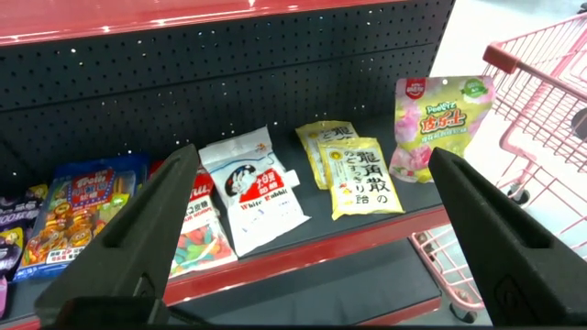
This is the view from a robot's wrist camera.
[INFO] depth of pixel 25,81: 486 millimeters
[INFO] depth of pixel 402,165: 586 millimeters
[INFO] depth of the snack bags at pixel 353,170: 589 millimeters
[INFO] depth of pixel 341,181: 570 millimeters
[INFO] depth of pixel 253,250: 500 millimeters
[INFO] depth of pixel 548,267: 72 millimeters
